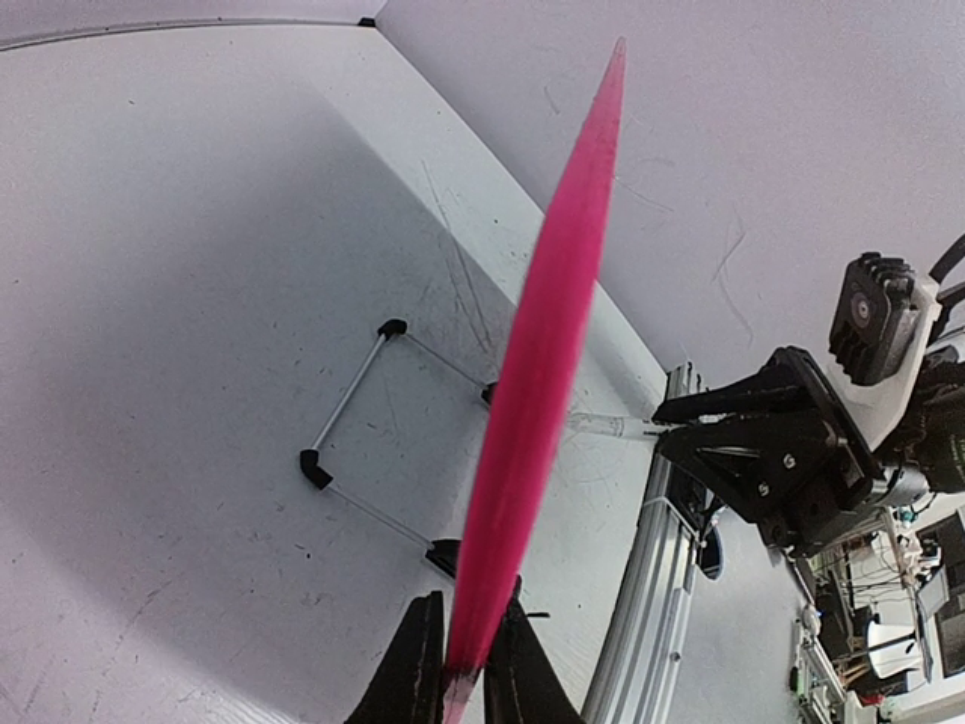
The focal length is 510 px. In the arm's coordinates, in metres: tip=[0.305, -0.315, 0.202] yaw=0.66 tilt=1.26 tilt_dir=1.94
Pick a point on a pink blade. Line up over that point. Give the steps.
Pink blade: pixel (548, 335)
Going straight down, the gripper lands at: (216, 648)
Error right in the image ~ -0.044 m (measured parallel to the ground, though from here the point appears right of the landing spot)
Error up in the image ~ 0.006 m
Image right, in the arm's axes = (cos(yaw), sin(yaw)) = (cos(0.66), sin(0.66)) = (0.790, 0.613)
Image up, in the arm's axes = (-sin(yaw), cos(yaw)) = (-0.613, 0.790)
Move = error right * image right + error up * image up = -0.044 * (0.790, 0.613) + 0.006 * (-0.613, 0.790) = (-0.038, -0.022) m
Target = tip + move = (0.305, -0.315) + (-0.038, -0.022) = (0.267, -0.337) m
Length of the move = sqrt((-0.038)**2 + (-0.022)**2) = 0.044 m
Lined up to begin with (within 0.02 m)? 0.044 >= 0.02, so no
